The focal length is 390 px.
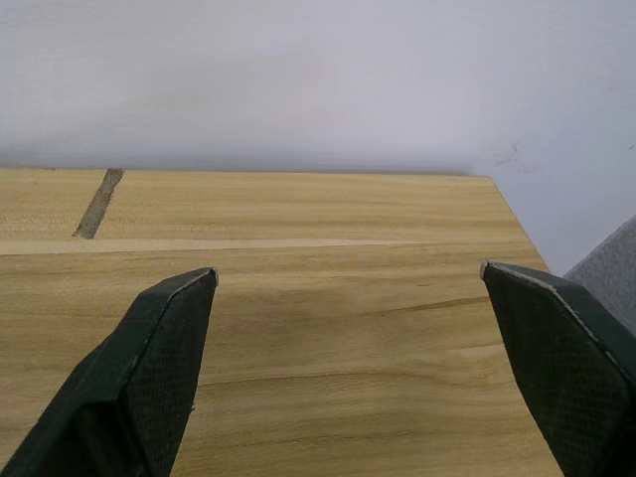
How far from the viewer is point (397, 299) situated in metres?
0.175

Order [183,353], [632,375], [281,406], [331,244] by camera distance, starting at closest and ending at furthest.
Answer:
[632,375]
[183,353]
[281,406]
[331,244]

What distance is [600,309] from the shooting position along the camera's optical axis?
70 millimetres

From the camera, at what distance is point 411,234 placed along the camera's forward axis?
20.9 cm

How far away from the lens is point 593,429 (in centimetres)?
6.2

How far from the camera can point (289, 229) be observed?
19.8 cm

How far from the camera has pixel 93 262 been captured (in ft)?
0.553

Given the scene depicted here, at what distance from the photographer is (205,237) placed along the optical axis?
18.6 cm

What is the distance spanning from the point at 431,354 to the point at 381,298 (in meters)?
0.032

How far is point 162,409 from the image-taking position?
0.068 meters

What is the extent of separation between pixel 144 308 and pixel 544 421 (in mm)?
80

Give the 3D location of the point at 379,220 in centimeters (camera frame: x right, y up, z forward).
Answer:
(3.4, 0.9, 21.4)

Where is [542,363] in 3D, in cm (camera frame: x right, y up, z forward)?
(4.4, -2.5, 7.5)

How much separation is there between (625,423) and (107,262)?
0.586ft

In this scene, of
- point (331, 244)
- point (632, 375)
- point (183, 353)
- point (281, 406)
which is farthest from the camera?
point (331, 244)

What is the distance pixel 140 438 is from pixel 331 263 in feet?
0.427

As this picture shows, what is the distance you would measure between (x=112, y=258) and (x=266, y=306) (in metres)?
0.072

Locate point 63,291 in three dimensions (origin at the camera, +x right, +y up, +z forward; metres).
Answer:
(-0.103, -0.023, 0.156)

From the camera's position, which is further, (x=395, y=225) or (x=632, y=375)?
(x=395, y=225)

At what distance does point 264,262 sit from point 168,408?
0.366ft

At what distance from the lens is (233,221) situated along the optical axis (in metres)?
0.196

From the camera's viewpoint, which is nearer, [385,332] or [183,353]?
[183,353]

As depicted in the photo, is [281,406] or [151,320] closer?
[151,320]
